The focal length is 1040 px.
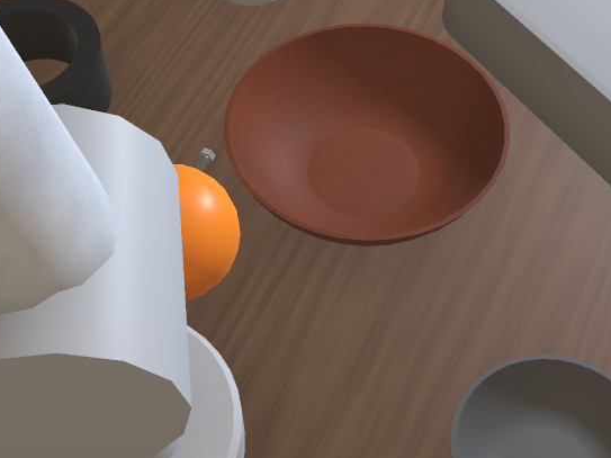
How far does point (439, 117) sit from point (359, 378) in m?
0.19

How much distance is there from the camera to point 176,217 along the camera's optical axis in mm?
460

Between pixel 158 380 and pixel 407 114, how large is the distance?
1.185ft

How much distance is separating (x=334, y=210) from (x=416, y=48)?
125mm

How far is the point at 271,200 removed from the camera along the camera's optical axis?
643 millimetres

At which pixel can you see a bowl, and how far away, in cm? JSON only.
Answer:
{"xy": [366, 133], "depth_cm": 70.2}

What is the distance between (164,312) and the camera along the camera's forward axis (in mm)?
410

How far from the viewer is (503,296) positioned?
632mm

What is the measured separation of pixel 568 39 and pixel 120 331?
48.2 centimetres

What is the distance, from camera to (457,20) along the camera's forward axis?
29.24 inches

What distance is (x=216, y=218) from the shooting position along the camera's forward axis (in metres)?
0.59

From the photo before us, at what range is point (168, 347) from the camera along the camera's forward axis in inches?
15.82

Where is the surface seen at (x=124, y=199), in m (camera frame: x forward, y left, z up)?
(0.422, 0.073, 0.012)

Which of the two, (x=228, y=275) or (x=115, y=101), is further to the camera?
(x=115, y=101)

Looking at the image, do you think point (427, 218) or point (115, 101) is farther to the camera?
point (115, 101)

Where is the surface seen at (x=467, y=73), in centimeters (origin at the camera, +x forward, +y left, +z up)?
(67.7, -10.5, 10.1)

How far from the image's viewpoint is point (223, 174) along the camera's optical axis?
0.69 m
